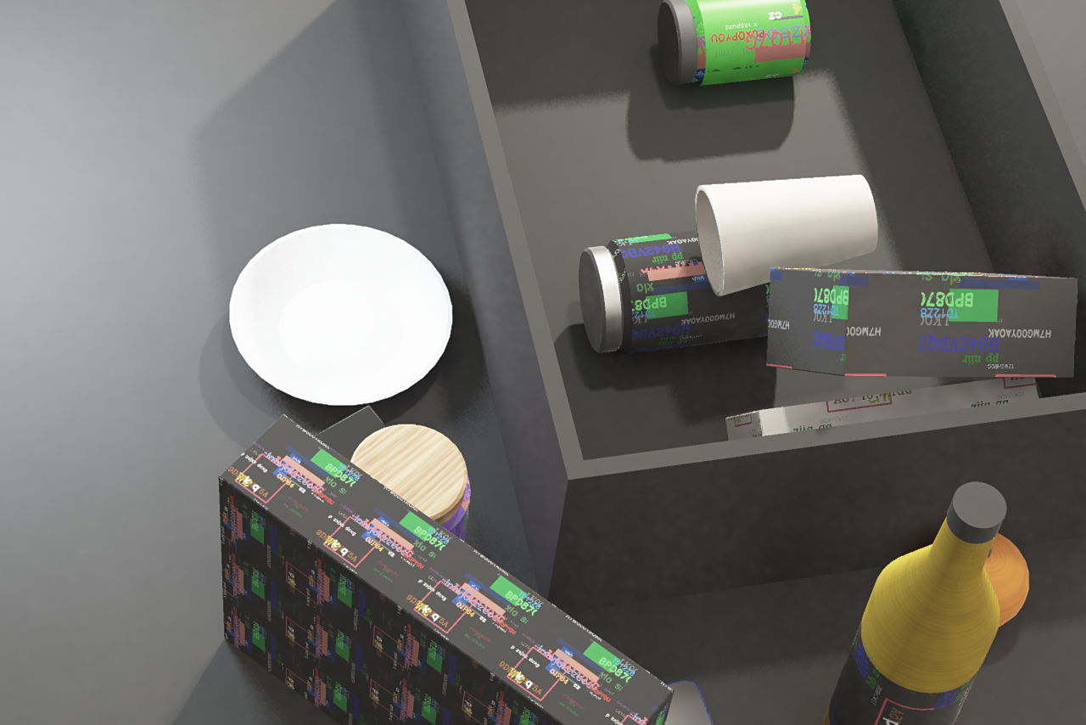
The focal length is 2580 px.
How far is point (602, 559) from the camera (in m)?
1.657
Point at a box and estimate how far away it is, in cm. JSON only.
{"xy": [921, 323], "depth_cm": 164.1}
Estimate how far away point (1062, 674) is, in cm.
171.3
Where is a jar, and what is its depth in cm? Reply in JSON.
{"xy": [732, 40], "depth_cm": 192.5}
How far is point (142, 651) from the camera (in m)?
1.665
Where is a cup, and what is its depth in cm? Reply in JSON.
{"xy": [781, 227], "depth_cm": 171.6}
